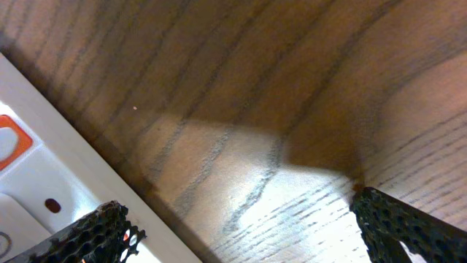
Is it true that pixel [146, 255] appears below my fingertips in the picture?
Yes
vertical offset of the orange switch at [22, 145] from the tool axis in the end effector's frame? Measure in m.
Up: 0.028 meters
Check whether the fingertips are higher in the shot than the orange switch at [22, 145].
No
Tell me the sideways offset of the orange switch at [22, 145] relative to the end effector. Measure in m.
Left: 0.081 meters
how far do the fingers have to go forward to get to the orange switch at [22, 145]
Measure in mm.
8 millimeters
